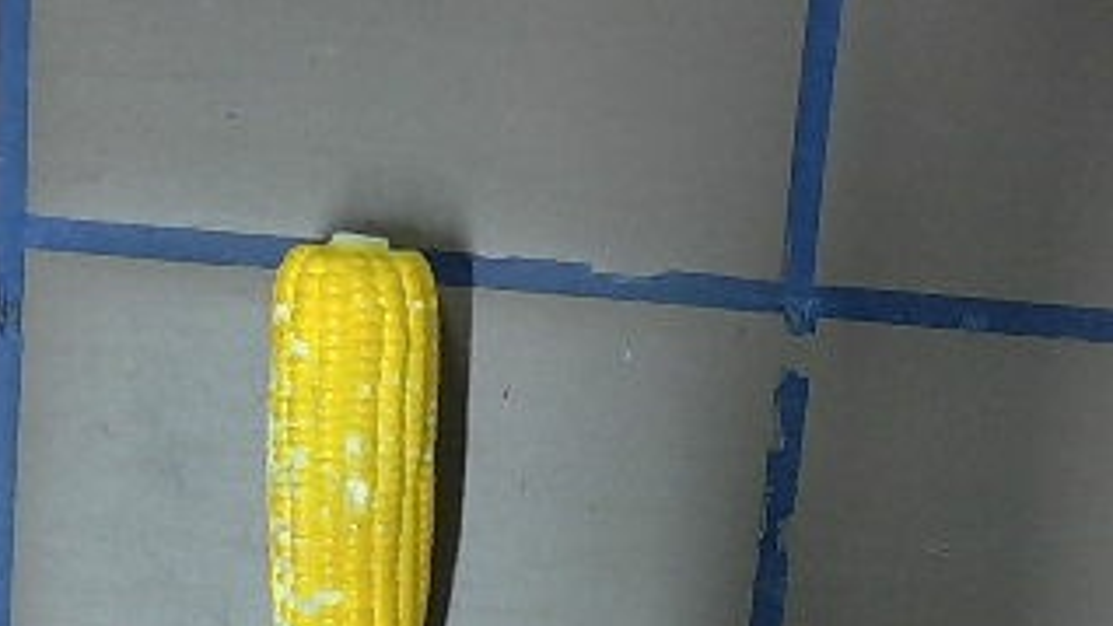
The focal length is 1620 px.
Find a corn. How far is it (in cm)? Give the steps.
Pixel: (358, 309)
Opposite edges: (272, 541), (429, 546)
Span in pixels = √((429 − 272)² + (546 − 541)²) = 157 px
Actual span ≈ 4.6 cm
Depth = focal length × actual span ÷ span in pixels = 1620 × 4.6 ÷ 157 = 47.5 cm
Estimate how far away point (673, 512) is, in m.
0.496
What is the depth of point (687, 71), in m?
0.475
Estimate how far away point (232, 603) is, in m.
0.505
